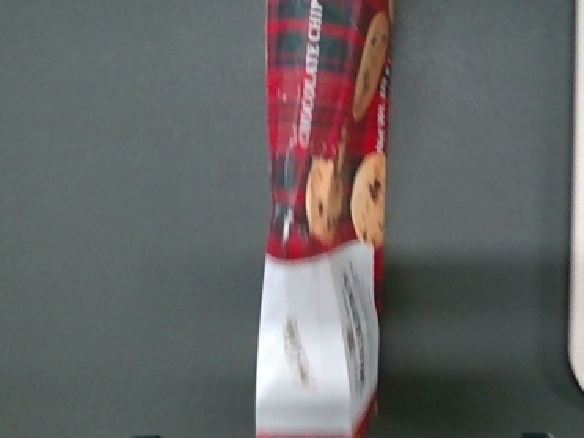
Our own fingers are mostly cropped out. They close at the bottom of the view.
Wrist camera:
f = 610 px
How far to the side of the end effector does the tartan box @ <328, 170> lie? Report lengths in cm. Leave out the unit. Use signs: + is right.
-0.8
How far must I push the gripper forward so the fingertips line up with the tartan box @ <328, 170>? Report lengths in cm. Leave out the unit.
8.1
Am I supposed to move up or down in my camera frame to point at the tartan box @ <328, 170>?
up
